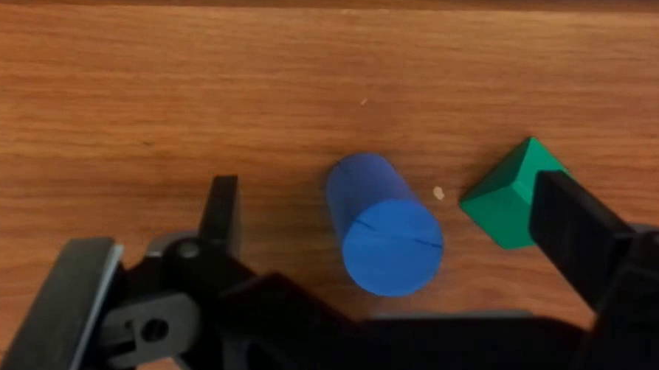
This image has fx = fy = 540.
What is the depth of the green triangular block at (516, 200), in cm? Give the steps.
Physical size ~ 3.8 cm
Endpoints: (486, 231), (557, 160)
Size in pixels = sqrt((557 - 486)**2 + (231 - 160)**2) = 100 px
Depth = focal length * physical size / size in pixels = 540 * 3.8 / 100 = 20.5 cm
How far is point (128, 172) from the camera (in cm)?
21.8
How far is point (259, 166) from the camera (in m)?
0.217
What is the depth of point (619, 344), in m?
0.081
